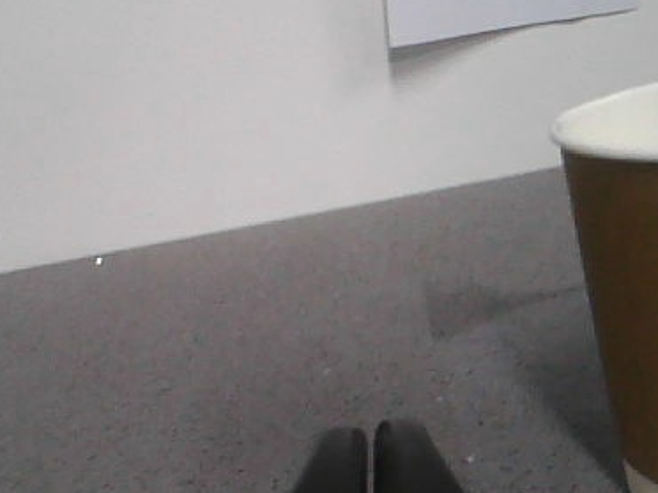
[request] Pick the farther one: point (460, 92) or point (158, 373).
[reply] Point (460, 92) is the farther one.
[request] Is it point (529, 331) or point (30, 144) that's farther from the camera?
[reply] My answer is point (30, 144).
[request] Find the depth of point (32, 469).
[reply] Estimated at 36.1 cm.
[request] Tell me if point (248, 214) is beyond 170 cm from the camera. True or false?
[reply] false
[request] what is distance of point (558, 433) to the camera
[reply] That's 32.5 cm.
